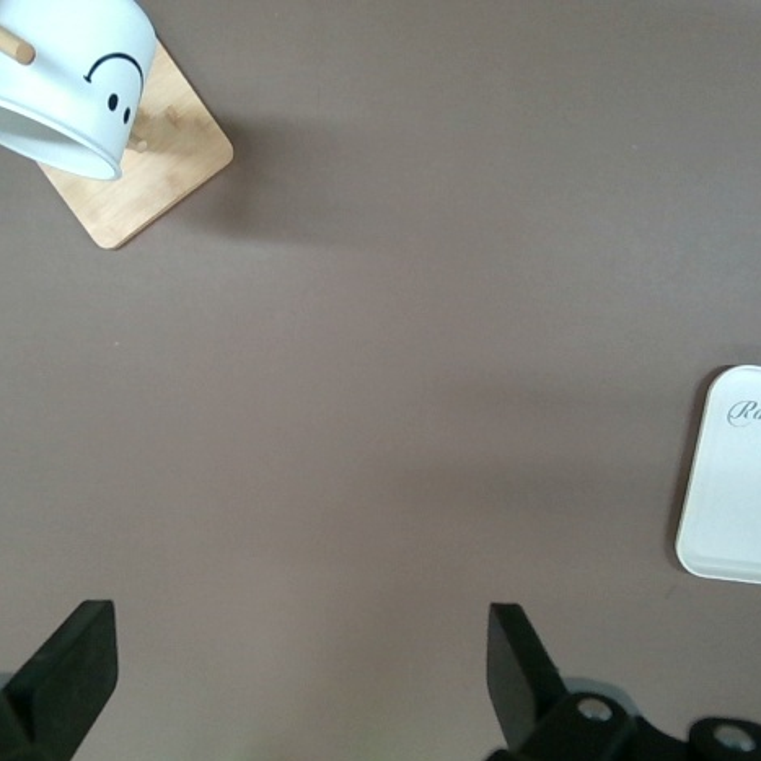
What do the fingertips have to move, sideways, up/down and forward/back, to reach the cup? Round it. The cup is 13 cm left, 20 cm up and 18 cm forward.
